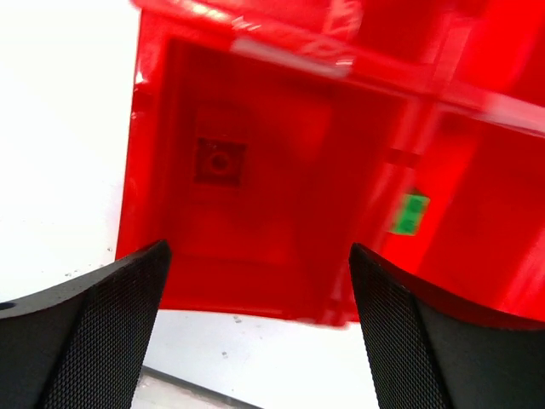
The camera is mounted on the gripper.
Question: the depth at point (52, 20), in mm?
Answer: 175 millimetres

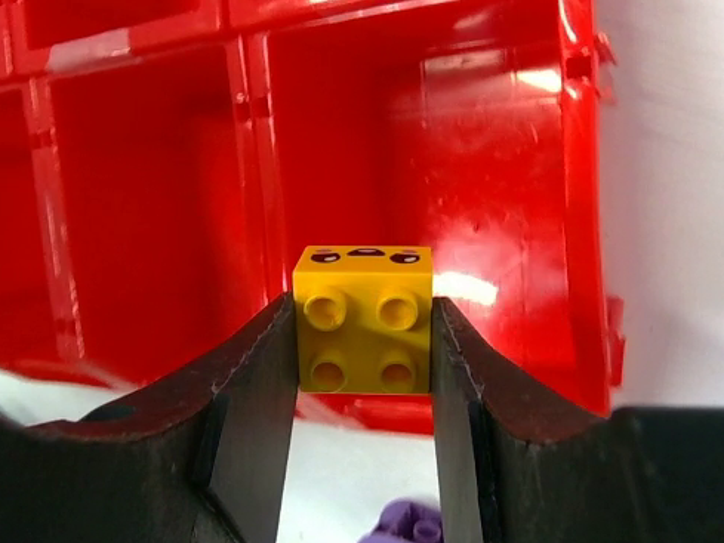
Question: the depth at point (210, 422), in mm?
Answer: 77 millimetres

